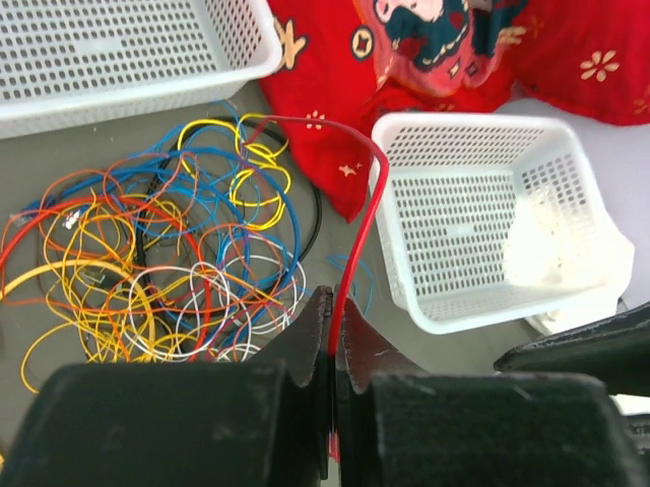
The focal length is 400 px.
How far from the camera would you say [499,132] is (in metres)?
0.557

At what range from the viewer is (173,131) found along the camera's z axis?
471mm

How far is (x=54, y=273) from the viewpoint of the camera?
40.1 centimetres

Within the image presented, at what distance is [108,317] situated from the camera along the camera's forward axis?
15.97 inches

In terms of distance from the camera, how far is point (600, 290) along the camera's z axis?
53.0 cm

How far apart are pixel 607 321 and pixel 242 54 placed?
48.8 centimetres

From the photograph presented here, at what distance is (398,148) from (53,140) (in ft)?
1.338

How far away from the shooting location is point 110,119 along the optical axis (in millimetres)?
451

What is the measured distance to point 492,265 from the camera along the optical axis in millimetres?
601

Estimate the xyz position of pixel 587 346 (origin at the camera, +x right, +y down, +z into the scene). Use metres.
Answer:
(0.079, 0.031, 0.120)

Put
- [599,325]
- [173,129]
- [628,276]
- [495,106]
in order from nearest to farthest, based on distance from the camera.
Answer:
[599,325], [173,129], [628,276], [495,106]

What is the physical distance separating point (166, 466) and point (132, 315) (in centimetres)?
43.6

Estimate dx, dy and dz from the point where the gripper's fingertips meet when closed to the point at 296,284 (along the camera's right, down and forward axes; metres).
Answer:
(-0.043, 0.031, 0.340)

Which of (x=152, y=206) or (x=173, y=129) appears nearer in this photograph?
(x=152, y=206)

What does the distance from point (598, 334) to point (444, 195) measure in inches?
19.62

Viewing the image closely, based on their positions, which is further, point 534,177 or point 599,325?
point 534,177

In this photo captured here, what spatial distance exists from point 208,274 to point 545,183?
0.525 meters

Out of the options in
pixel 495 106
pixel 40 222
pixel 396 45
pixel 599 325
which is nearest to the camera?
pixel 599 325

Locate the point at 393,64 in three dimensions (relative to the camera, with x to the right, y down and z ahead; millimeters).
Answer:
(87, -248, 544)

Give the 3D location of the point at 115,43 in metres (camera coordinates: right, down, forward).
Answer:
(-0.262, -0.245, 0.478)

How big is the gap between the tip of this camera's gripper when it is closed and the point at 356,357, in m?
0.068

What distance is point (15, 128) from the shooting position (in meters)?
0.390

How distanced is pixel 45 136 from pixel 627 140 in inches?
30.51

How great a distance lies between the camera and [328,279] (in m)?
0.508

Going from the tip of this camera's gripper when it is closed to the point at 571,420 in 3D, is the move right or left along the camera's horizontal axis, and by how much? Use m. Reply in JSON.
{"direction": "right", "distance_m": 0.018}

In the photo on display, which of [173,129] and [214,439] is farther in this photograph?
[173,129]

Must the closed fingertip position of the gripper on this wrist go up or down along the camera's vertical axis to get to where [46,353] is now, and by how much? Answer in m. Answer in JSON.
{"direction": "down", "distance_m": 0.088}
